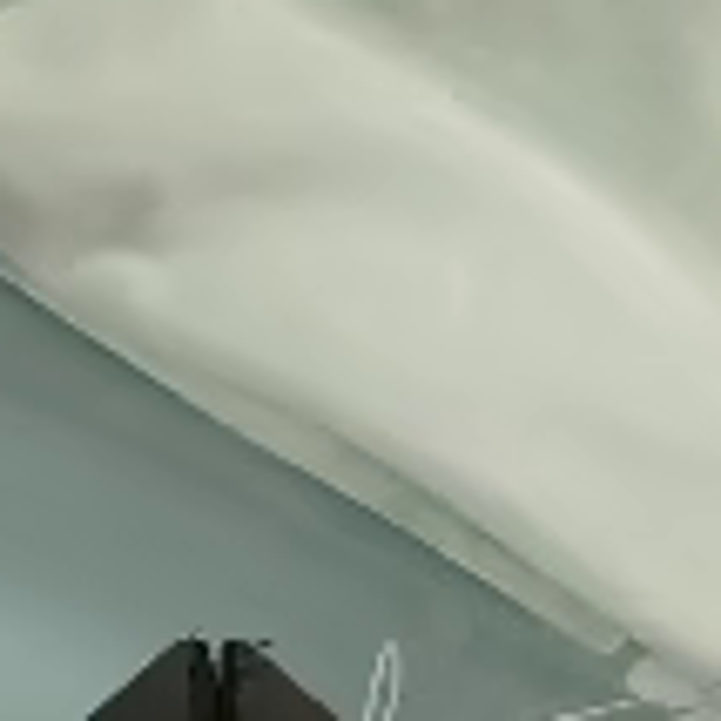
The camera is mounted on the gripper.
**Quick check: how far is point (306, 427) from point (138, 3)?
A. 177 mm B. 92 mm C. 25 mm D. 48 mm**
B

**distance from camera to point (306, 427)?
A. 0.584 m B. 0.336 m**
B

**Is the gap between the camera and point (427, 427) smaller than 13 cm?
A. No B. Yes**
A

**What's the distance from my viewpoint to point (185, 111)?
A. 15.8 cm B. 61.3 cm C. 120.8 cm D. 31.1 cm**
D

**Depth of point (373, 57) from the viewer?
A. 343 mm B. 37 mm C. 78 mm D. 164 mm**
A

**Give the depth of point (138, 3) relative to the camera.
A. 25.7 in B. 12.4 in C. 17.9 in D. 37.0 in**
B

